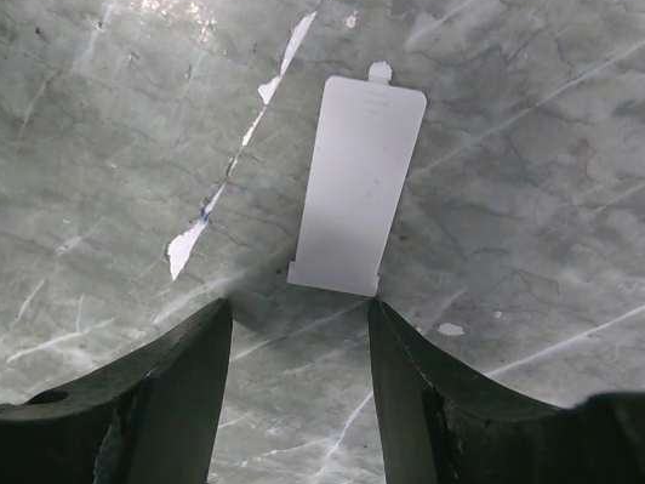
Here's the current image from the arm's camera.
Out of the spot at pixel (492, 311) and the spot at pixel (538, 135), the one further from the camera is the spot at pixel (492, 311).
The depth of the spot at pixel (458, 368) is 9.1 cm.
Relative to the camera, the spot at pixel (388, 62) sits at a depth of 11.0 cm.
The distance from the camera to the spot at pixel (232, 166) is 12.6 cm.
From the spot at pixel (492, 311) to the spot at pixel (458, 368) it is 6.3 cm.
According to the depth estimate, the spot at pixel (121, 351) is 16.8 cm from the camera.
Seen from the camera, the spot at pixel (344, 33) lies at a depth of 10.7 cm.
